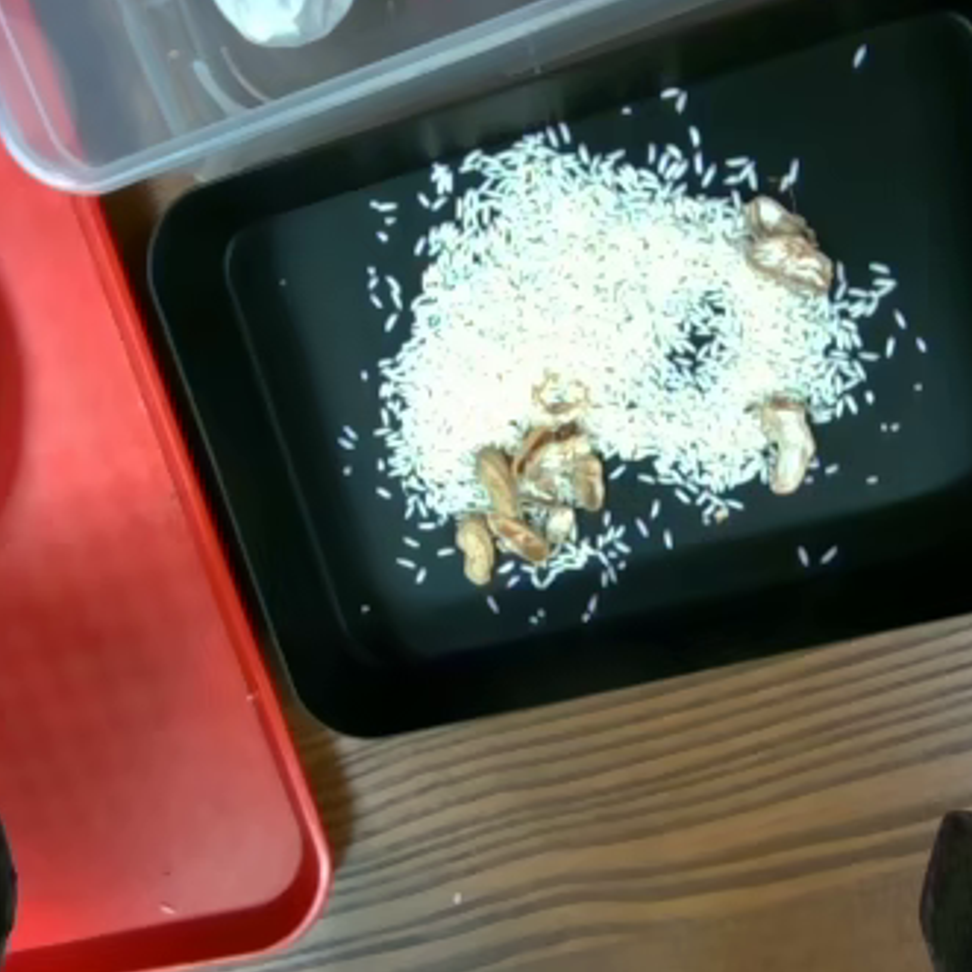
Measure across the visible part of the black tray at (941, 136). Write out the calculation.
True span ≈ 19.8 cm
Edges: (594, 59), (724, 661)
Apparent span = √((724 - 594)² + (661 - 59)²) = 616 px
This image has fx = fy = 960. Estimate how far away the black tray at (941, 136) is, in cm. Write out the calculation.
Depth = focal length × true span / apparent span = 960 × 19.8 / 616 = 30.9 cm
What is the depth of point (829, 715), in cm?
34.3
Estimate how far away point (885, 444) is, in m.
0.315
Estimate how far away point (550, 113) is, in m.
0.299
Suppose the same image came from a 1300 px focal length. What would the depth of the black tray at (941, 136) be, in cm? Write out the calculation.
Depth = focal length × true span / apparent span = 1300 × 19.8 / 616 = 41.8 cm
